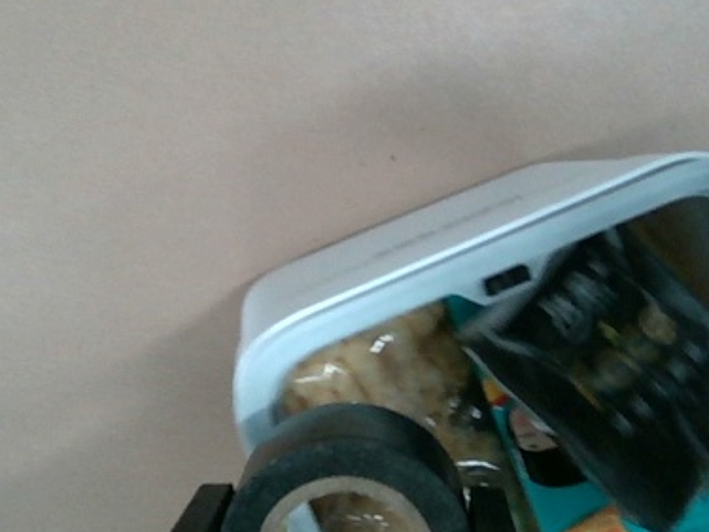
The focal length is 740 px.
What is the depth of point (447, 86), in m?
0.288
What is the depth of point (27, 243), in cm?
26.7
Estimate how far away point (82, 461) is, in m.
0.284
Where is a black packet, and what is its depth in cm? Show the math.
Location: (636, 377)
Edges: (561, 440), (700, 303)
Span in the image = √((700 - 561)² + (440 - 303)²) = 195 px
Physical span ≈ 5.3 cm
Depth = focal length · physical span / span in the image = 740 · 5.3 / 195 = 20.1 cm
